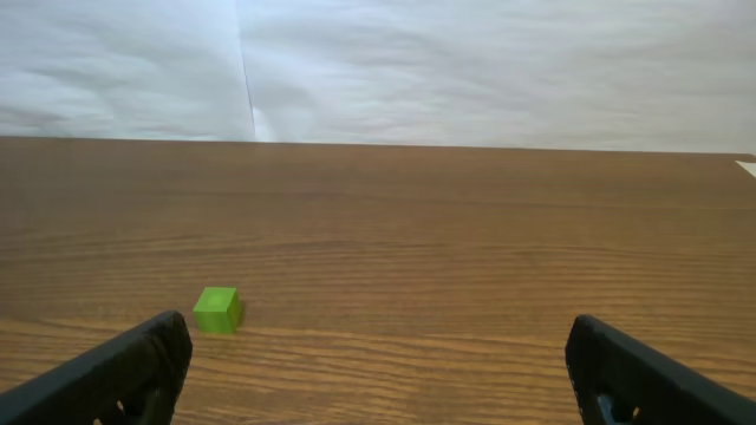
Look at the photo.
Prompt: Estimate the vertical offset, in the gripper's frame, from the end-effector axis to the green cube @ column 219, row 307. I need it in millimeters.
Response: down 129

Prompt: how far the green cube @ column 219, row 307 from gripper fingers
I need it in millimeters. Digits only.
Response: 236

